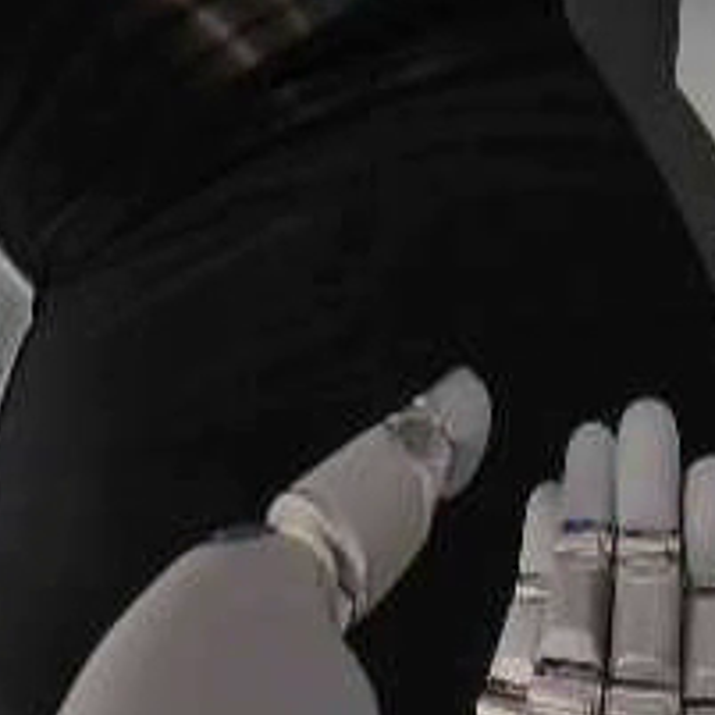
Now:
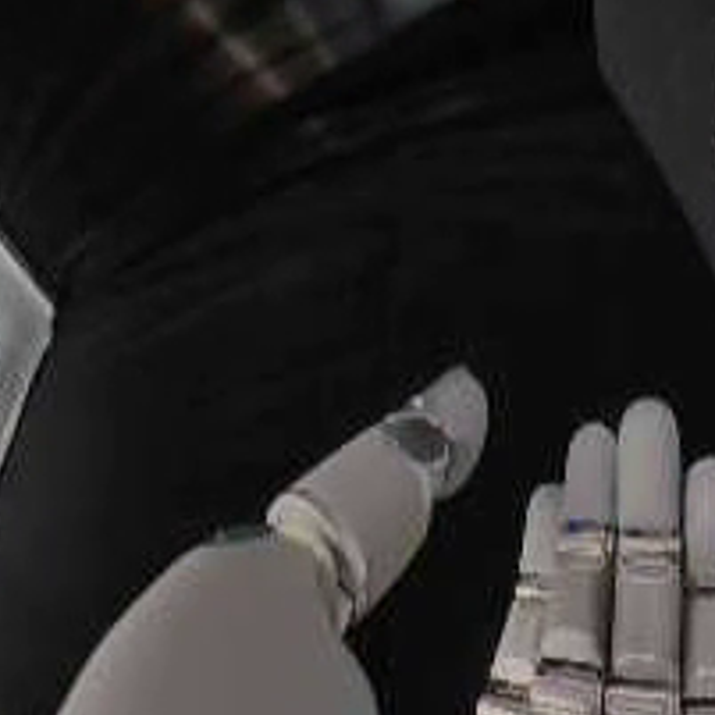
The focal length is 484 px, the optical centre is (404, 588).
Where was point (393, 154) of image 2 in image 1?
[366, 117]
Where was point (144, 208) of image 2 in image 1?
[120, 185]
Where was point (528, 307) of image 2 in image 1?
[501, 256]
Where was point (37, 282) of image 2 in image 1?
[16, 265]
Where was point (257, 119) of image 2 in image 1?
[231, 89]
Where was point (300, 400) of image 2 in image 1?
[280, 359]
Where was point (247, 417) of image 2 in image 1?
[228, 380]
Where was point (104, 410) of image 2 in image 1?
[88, 386]
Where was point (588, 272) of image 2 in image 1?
[560, 220]
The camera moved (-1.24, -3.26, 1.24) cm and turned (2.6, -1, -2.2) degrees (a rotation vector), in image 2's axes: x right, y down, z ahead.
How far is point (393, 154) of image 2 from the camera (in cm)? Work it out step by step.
In image 1: (366, 117)
Lens distortion: too large to triangulate
Depth by eye ≈ 97.0 cm
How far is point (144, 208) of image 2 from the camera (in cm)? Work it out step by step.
In image 1: (120, 185)
Lens distortion: too large to triangulate
Depth by eye ≈ 117.8 cm
